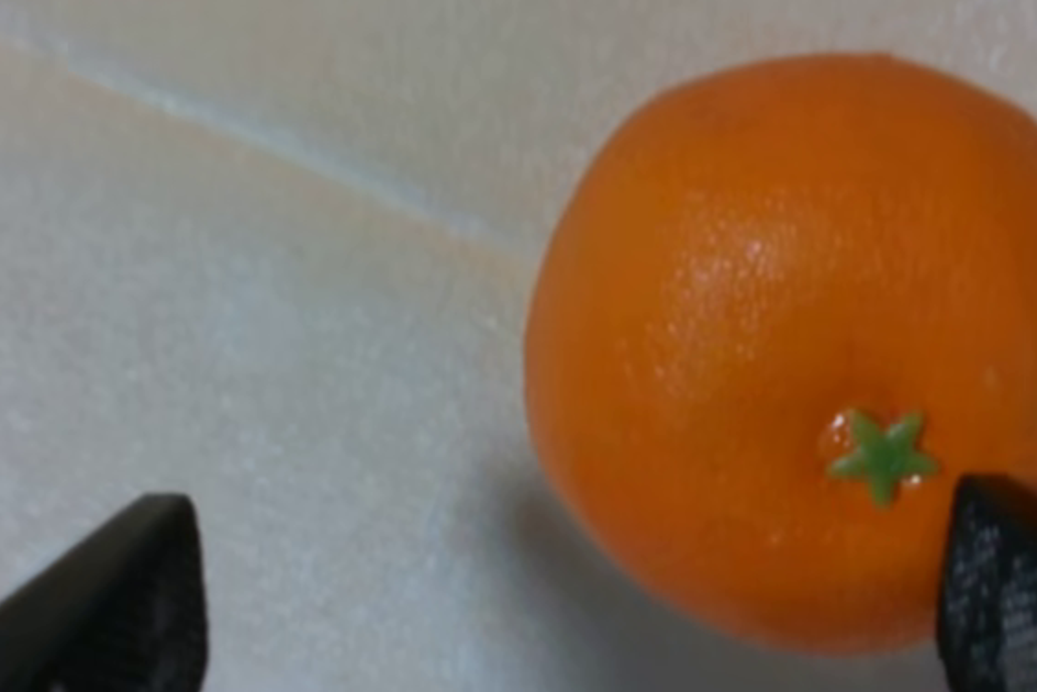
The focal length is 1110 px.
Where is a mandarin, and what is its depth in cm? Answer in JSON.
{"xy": [825, 344], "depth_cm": 11.3}
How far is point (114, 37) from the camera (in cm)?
16.8
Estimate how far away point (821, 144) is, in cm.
11.6
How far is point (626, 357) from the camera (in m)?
0.12
